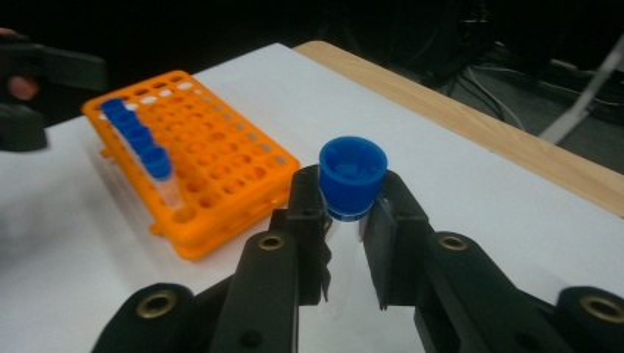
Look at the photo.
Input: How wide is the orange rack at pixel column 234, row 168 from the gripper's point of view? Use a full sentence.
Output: To grasp the orange rack at pixel column 234, row 168, the gripper must open about 12 cm.
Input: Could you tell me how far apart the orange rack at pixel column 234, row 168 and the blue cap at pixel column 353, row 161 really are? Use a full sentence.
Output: In the real scene, the orange rack at pixel column 234, row 168 and the blue cap at pixel column 353, row 161 are separated by 22 cm, point to point.
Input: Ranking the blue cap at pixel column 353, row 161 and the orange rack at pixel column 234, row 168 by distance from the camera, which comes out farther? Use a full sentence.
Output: Between the blue cap at pixel column 353, row 161 and the orange rack at pixel column 234, row 168, the object deeper in the scene is the orange rack.
